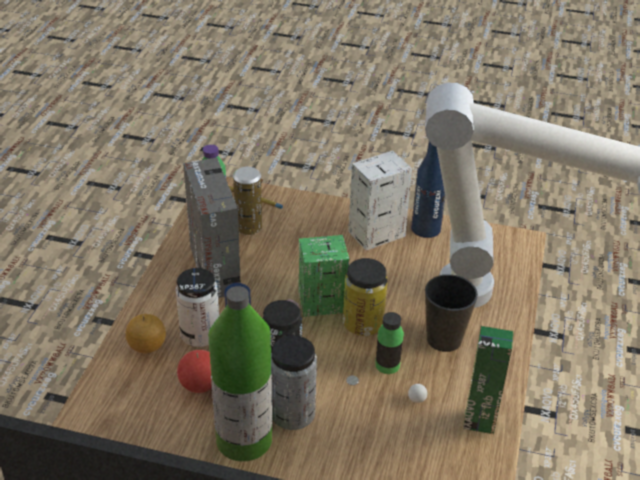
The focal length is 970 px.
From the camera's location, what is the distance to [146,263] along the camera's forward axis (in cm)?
290.8

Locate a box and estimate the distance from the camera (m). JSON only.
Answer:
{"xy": [322, 274], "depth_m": 1.668}

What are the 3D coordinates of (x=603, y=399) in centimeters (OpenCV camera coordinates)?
(74.3, 41.8, 253.6)

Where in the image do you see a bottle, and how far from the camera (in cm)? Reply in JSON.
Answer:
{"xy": [428, 196], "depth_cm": 183.9}

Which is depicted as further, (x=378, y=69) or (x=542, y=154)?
(x=378, y=69)

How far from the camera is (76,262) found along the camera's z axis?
290.5cm

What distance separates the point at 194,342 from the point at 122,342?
0.128m

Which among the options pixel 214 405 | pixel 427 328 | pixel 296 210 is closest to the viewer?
pixel 214 405

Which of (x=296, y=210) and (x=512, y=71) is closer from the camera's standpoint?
(x=296, y=210)

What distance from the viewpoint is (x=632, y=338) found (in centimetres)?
271.0

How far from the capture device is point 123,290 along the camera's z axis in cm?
281.5

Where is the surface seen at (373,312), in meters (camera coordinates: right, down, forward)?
(0.092, 0.124, 1.654)

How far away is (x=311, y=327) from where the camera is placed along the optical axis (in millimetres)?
1708

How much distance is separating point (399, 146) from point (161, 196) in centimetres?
85.9

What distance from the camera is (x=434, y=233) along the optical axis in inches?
74.85

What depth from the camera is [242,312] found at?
1.321 m

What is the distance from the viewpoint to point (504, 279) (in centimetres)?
181.6

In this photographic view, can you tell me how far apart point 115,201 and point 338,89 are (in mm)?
1030

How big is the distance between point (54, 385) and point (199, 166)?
1.063 meters
